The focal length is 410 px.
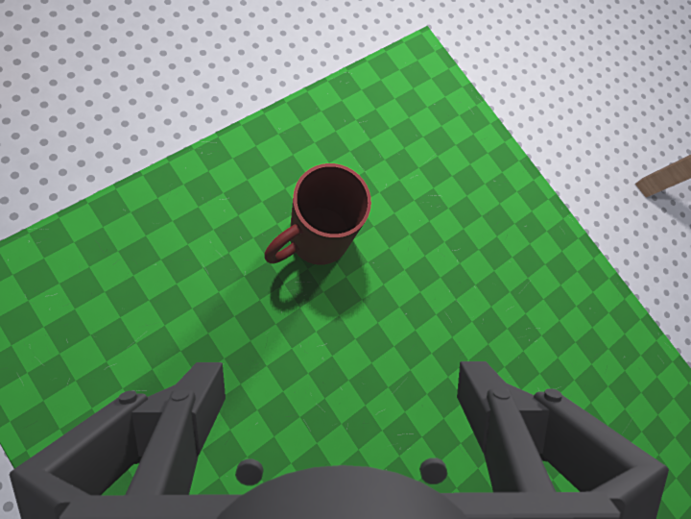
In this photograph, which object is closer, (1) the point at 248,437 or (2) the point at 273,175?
(1) the point at 248,437

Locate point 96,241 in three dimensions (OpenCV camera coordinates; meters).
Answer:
(-0.249, -0.018, 0.406)

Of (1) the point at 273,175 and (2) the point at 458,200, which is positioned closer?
(1) the point at 273,175

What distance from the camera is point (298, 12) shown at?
58.71 inches

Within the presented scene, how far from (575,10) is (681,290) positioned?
1215mm

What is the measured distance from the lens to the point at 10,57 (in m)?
1.281

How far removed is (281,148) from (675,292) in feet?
5.409

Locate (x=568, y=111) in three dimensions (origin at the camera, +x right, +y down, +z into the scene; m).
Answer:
(0.871, -0.575, 1.589)

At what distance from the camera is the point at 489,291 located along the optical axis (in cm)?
46.2

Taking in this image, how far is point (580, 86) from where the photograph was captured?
162.7 cm

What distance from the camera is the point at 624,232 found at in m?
1.504

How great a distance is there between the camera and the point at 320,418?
40.3 centimetres

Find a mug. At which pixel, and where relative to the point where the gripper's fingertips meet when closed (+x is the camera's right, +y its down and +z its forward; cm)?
(326,210), offset (-1.9, -9.6, 30.5)

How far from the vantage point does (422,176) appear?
0.482m

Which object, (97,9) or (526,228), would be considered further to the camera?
(97,9)

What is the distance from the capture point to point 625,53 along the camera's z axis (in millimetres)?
1706

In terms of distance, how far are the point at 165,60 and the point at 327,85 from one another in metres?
1.147

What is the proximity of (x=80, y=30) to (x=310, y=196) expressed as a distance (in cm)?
143.2
